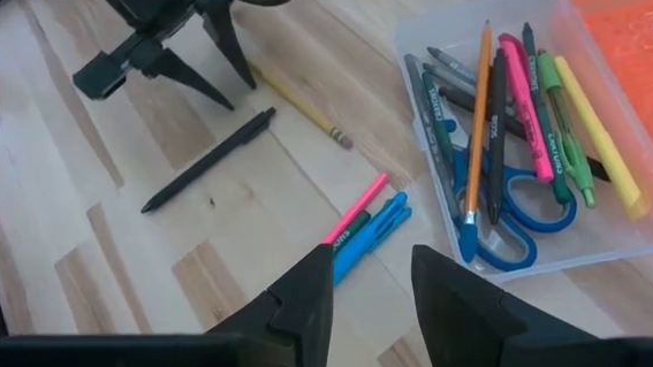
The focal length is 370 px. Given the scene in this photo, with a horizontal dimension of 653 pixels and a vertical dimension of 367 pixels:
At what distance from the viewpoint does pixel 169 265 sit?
304 mm

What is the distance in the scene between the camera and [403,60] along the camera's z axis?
0.31 m

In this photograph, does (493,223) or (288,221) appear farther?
(288,221)

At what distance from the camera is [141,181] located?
1.127 feet

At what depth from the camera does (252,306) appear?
0.220 feet

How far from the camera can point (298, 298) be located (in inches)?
2.76

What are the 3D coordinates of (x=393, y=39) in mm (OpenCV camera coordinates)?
(62, -133, 347)

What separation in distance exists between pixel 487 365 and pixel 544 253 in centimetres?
21.4

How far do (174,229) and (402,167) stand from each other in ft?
0.64

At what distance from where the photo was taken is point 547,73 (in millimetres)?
279

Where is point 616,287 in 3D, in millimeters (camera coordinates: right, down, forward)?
(186, 67, 230)

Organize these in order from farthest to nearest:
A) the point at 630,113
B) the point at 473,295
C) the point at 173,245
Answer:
1. the point at 173,245
2. the point at 630,113
3. the point at 473,295

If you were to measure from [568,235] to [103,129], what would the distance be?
418mm

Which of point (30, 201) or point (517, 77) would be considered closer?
point (517, 77)

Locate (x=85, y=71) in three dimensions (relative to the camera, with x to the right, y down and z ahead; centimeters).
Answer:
(-17.8, -8.3, 28.3)

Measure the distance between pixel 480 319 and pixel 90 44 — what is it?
20.07 inches

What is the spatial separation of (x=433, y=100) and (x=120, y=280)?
0.29 metres

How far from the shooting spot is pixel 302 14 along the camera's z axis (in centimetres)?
38.3

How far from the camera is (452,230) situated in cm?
23.4

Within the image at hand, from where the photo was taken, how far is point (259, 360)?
0.123 ft

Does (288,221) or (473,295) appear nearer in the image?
(473,295)

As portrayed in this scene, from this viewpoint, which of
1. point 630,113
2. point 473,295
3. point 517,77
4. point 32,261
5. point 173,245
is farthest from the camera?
point 32,261
